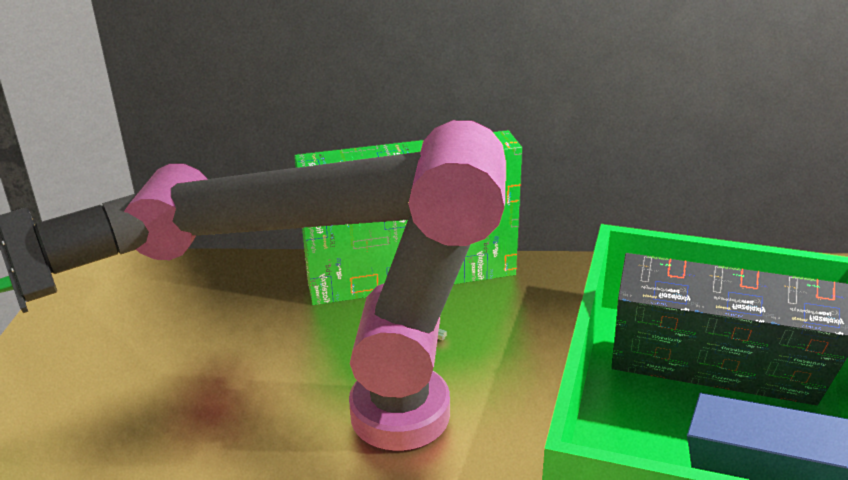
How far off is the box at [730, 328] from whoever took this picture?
83.8 centimeters
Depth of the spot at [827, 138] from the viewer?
141.3 centimeters
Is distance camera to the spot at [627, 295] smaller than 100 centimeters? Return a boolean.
True
